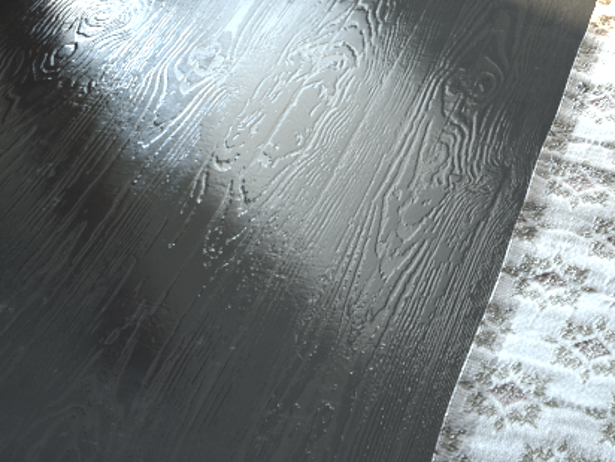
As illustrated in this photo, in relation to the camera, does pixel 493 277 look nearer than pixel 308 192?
Yes

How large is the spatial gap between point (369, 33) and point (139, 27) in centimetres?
48

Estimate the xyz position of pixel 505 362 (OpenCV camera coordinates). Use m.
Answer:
(0.30, 0.20, 2.03)

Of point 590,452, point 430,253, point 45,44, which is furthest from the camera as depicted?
point 45,44

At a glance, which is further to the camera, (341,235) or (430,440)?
(341,235)

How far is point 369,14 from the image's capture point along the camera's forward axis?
2.82m

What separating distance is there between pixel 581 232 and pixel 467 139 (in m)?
0.33

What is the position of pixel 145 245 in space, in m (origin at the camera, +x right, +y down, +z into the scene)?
(-0.27, 0.02, 2.27)

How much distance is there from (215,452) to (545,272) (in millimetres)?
622

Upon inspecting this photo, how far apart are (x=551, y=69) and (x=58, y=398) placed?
3.94 ft

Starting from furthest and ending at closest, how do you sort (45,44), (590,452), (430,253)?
(45,44)
(430,253)
(590,452)

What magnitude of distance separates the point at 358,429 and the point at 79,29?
122cm

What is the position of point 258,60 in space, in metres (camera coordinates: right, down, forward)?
(-0.10, -0.34, 2.69)

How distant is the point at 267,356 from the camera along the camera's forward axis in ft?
6.79

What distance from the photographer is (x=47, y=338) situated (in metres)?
2.11

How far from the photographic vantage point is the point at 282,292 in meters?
2.18

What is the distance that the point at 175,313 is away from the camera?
2.15m

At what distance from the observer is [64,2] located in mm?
2872

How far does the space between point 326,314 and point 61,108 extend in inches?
29.9

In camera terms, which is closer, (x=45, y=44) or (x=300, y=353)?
(x=300, y=353)

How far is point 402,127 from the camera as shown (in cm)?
251

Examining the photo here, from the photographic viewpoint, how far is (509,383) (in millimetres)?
1997

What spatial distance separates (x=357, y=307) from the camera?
2143 millimetres
